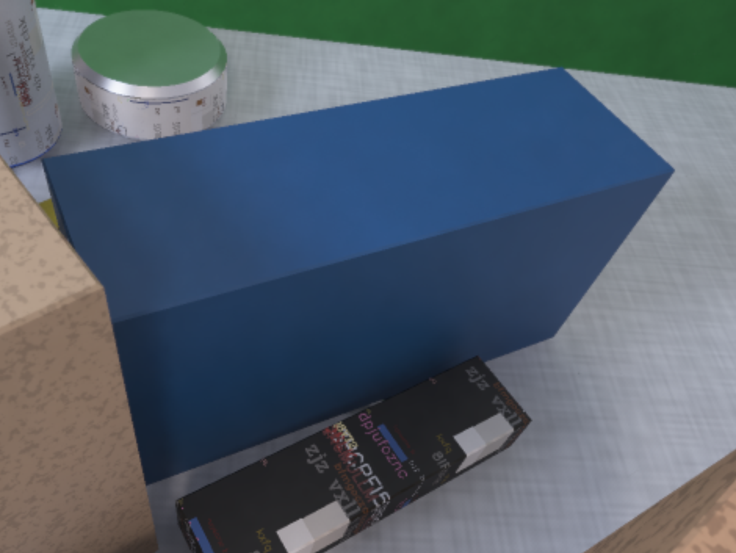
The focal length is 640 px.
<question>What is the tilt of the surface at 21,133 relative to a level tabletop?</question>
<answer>Roughly 90 deg</answer>
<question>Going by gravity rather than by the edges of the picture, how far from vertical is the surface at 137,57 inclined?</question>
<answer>Roughly 90 deg</answer>
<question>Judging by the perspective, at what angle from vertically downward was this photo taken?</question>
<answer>Roughly 43 deg</answer>
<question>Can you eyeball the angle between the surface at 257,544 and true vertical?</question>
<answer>Roughly 90 deg</answer>
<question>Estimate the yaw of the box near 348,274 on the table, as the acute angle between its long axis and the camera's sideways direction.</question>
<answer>Roughly 28 deg</answer>
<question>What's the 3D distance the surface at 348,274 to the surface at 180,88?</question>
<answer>Roughly 20.3 cm</answer>
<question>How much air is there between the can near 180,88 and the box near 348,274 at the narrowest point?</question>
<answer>Roughly 12.3 cm</answer>
